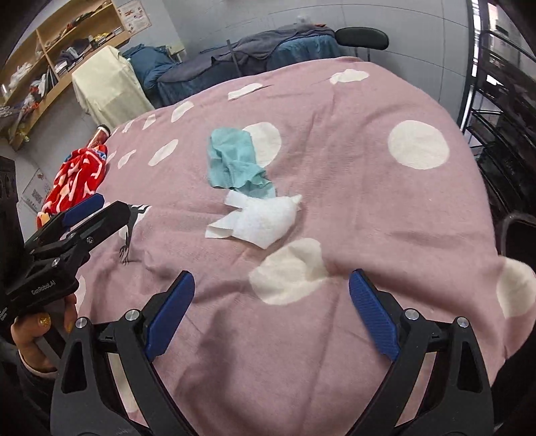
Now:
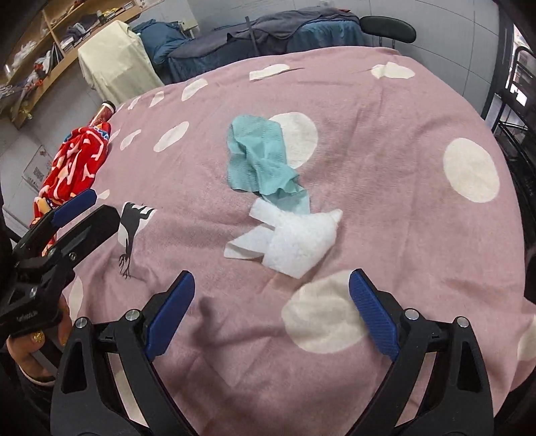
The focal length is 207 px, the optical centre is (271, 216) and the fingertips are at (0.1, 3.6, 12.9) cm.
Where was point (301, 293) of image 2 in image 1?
[266, 260]
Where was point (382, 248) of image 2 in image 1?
[338, 221]
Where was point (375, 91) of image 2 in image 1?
[328, 95]
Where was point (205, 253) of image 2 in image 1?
[189, 235]
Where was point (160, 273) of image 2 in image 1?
[153, 253]
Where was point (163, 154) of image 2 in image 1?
[156, 167]
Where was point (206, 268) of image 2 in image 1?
[190, 246]
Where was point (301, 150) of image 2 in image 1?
[268, 152]
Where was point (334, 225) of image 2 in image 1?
[293, 205]
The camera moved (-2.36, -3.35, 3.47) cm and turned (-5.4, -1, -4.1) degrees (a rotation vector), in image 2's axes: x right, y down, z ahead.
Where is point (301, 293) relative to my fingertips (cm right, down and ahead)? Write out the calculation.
In image 1: (266, 260)
Lens distortion: too large to triangulate
Estimated depth ≈ 13.5 cm
Right of the camera ≈ 2.0 cm
Down from the camera ≈ 5.3 cm
Offset = (right, down, depth) − fingertips = (2.0, 5.3, 13.5) − (0.1, 3.6, 12.9) = (1.9, 1.7, 0.6) cm
Between the fingers? maybe
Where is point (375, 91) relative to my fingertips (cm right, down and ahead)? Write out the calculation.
In image 1: (328, 95)
Lens distortion: too large to triangulate
Estimated depth ≈ 18.0 cm
Right of the camera ≈ 11.7 cm
Down from the camera ≈ -14.1 cm
Offset = (right, down, depth) − fingertips = (11.7, -14.1, 18.0) − (0.1, 3.6, 12.9) = (11.6, -17.7, 5.1) cm
Between the fingers? no
